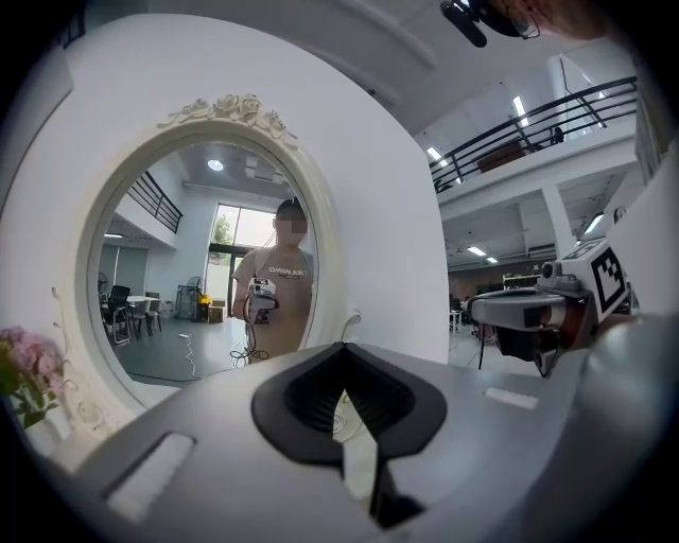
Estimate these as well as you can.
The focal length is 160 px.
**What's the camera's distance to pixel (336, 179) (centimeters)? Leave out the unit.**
35.9

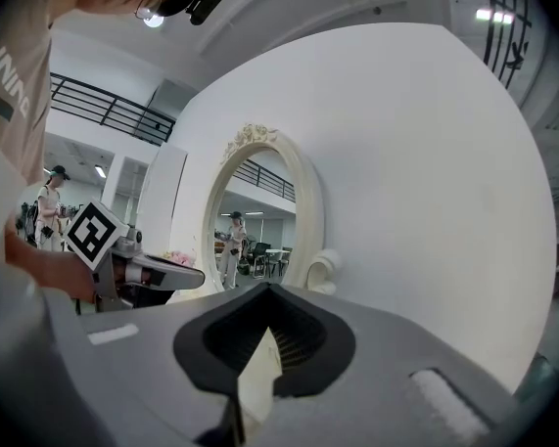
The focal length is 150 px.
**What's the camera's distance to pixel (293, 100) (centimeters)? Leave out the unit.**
42.7

